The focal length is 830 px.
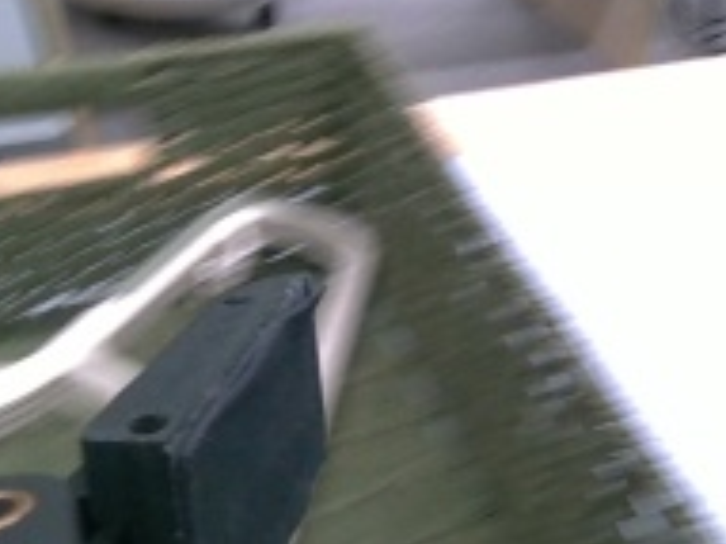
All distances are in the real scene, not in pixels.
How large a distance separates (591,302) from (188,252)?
0.187 metres

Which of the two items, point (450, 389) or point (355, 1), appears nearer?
point (450, 389)

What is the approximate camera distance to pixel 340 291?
380 mm

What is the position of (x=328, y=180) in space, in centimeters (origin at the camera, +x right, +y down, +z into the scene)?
(-1.4, -4.1, 38.4)

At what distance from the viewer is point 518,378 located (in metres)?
0.248

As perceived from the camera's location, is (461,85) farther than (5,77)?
Yes

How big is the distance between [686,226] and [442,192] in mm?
220

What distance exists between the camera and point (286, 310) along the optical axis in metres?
0.092

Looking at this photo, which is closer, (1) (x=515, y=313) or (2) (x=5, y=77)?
(1) (x=515, y=313)

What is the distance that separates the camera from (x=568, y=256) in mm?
419

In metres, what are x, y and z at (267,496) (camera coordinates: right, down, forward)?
(-0.009, 0.022, 0.085)

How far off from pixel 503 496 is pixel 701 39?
6.146ft

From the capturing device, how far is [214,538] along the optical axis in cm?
7.3

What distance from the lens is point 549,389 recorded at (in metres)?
0.227

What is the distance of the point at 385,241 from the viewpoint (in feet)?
1.170

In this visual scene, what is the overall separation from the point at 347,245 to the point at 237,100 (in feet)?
0.274

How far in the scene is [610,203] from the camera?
1.486 feet

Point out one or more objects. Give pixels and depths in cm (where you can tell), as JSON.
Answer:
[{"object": "cream hanger", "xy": [260, 245]}, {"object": "basket wall", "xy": [507, 321], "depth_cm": 24.8}]
